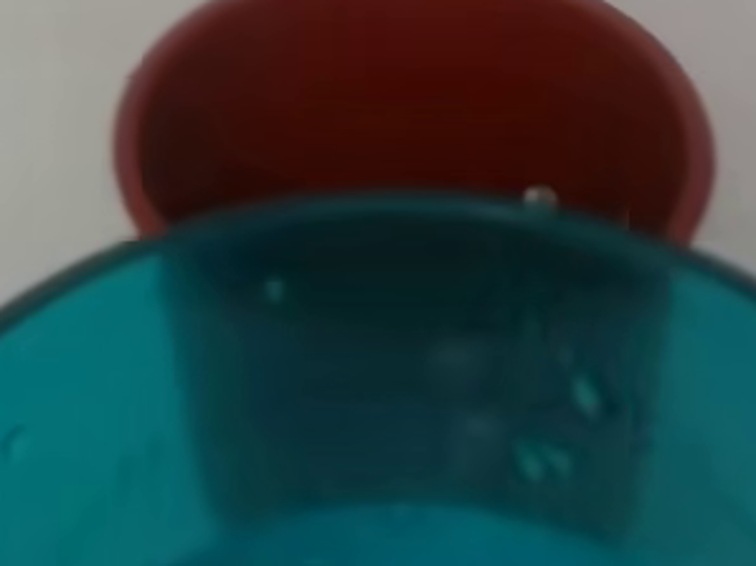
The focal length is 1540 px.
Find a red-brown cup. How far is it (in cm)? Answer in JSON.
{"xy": [412, 112], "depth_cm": 26.0}
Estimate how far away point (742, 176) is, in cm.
33.0
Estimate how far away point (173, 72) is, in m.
0.235
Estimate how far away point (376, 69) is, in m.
0.256
